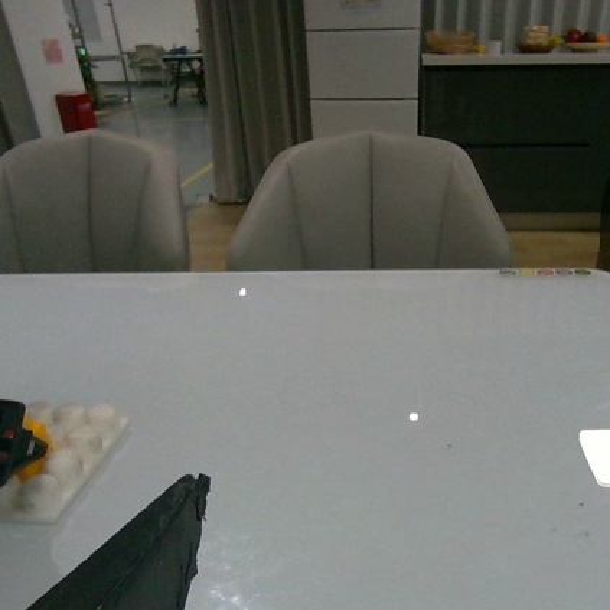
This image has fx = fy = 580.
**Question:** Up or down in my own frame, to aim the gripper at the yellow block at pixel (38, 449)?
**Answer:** down

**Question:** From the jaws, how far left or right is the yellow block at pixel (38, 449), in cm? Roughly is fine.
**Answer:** 27 centimeters to the left

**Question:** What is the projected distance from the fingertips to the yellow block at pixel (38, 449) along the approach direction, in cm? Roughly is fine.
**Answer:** 28 centimeters

